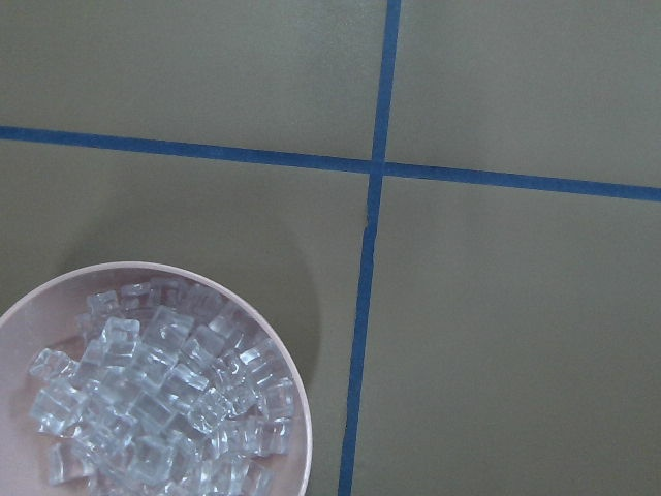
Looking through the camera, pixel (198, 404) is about 31.1 cm away.
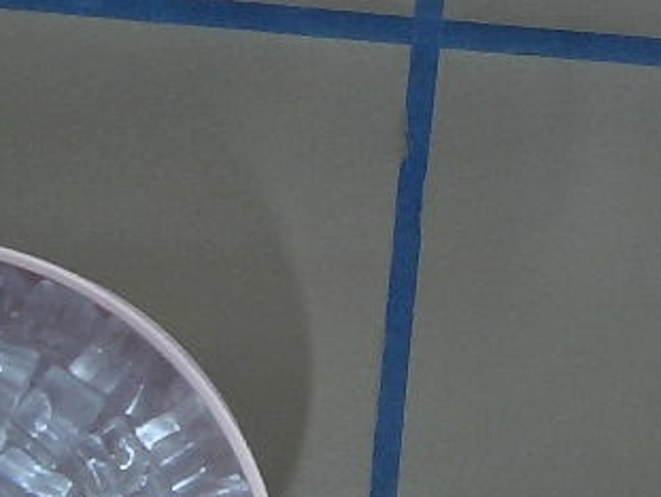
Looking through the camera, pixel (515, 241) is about 35.2 cm away.
